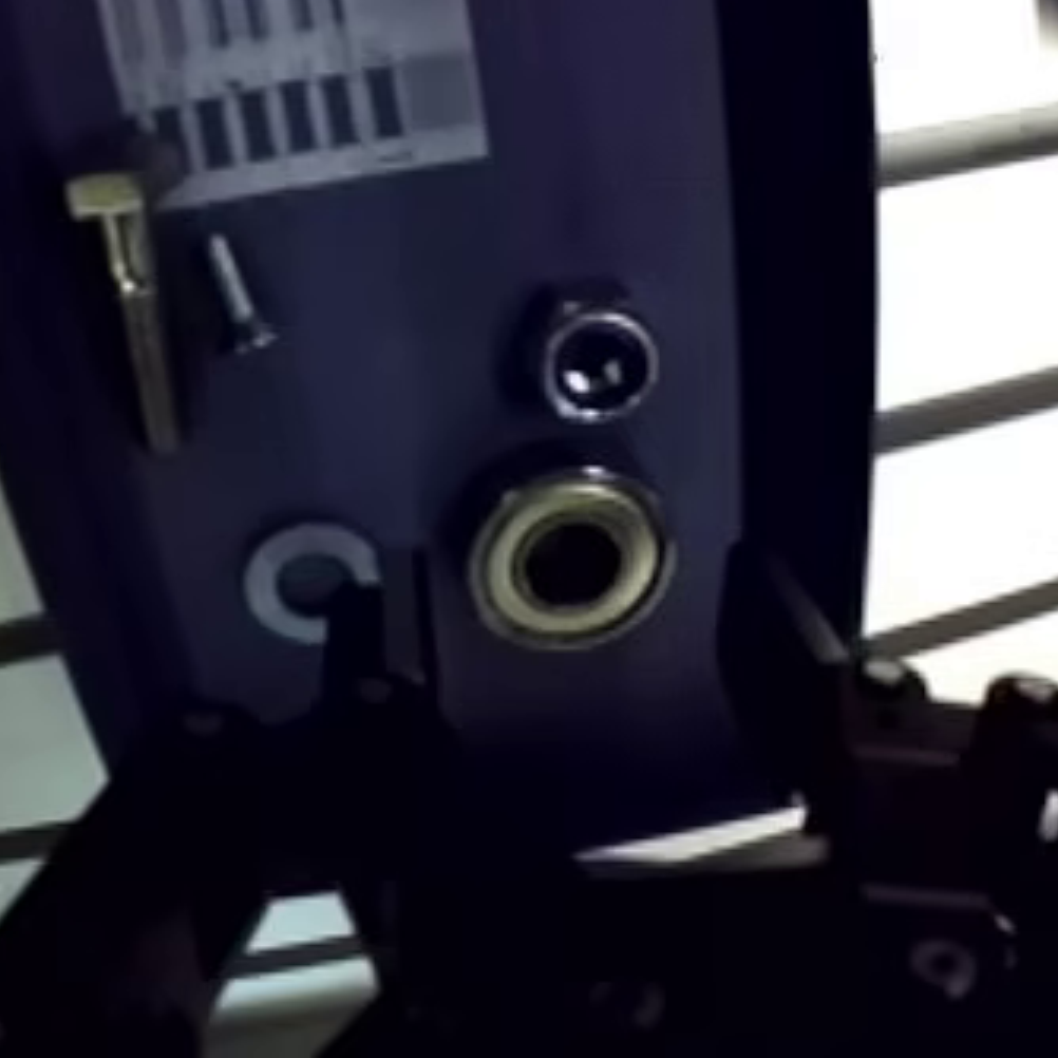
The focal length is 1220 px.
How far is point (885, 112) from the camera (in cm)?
17.5
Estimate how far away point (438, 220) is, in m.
0.175
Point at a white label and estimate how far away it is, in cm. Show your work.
Position in the image: (289, 42)
Endpoints: (119, 92), (469, 34)
Span in pixels = √((469 − 119)² + (92 − 34)²) = 355 px
Physical span ≈ 5.0 cm
Depth = focal length × physical span ÷ span in pixels = 1220 × 5.0 ÷ 355 = 17.2 cm
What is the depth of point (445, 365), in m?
0.186
